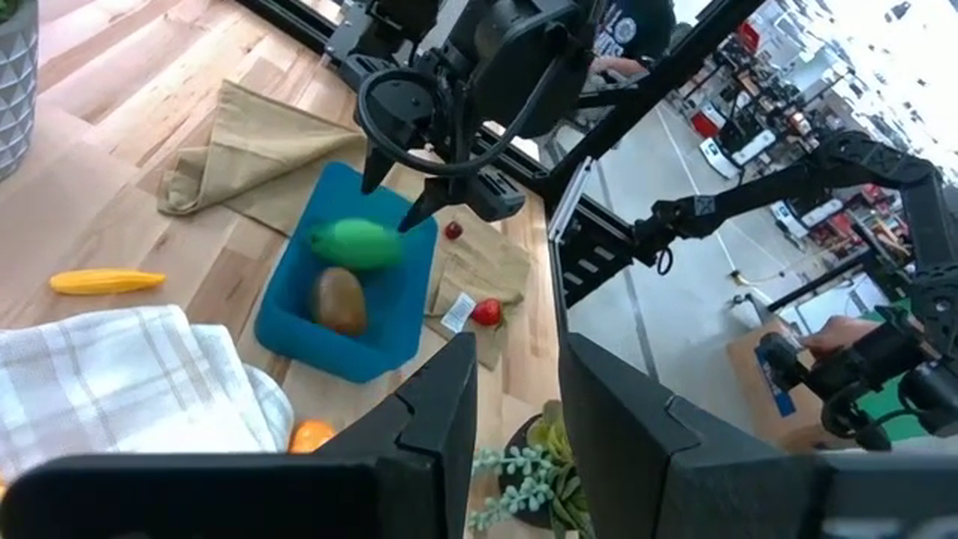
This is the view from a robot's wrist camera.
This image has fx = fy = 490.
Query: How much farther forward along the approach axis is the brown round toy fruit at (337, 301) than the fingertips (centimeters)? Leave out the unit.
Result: 27.2
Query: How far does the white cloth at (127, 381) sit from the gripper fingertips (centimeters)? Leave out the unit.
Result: 30.0
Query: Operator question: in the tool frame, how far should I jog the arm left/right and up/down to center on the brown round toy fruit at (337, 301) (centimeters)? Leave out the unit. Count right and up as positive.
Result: (-13.1, -10.3)
